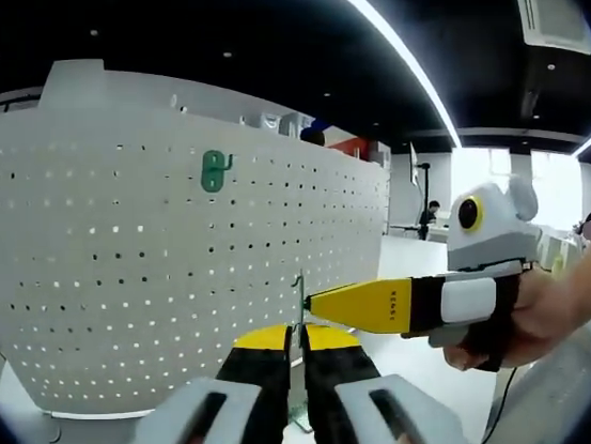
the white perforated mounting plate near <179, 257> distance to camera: 21.0 centimetres.
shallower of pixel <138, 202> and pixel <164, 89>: Pixel <138, 202>.
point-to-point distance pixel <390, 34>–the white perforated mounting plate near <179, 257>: 238.6 centimetres.
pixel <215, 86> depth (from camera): 246.6 centimetres.
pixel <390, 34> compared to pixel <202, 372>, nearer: Pixel <202, 372>.
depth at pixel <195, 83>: 227.5 centimetres.
